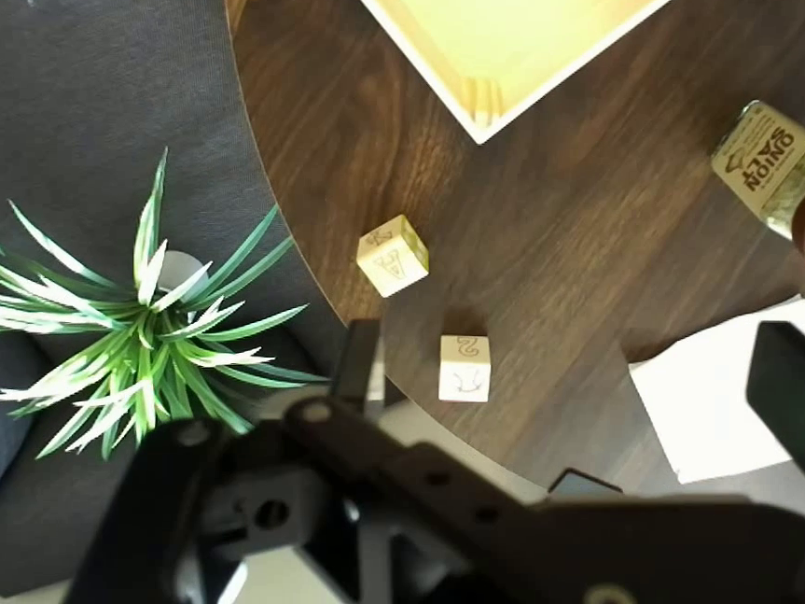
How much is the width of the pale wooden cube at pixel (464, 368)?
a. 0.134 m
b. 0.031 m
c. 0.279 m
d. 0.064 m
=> b
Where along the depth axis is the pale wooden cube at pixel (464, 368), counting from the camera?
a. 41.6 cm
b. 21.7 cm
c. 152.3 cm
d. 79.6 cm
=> a
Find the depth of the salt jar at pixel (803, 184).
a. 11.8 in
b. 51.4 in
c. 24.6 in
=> a
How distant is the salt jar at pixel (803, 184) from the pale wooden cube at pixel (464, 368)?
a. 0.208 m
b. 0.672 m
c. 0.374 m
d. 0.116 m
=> a
